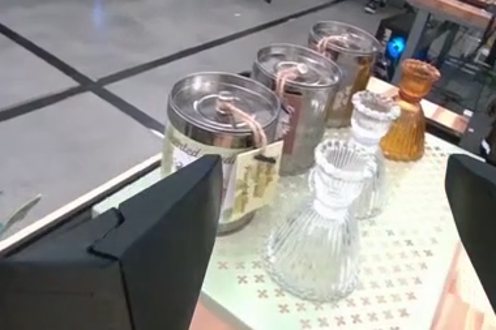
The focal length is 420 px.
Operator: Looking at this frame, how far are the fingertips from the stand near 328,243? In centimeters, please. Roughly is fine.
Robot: 16 centimetres
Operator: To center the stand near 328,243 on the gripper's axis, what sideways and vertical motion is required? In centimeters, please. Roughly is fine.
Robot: right: 1 centimetre, then down: 11 centimetres
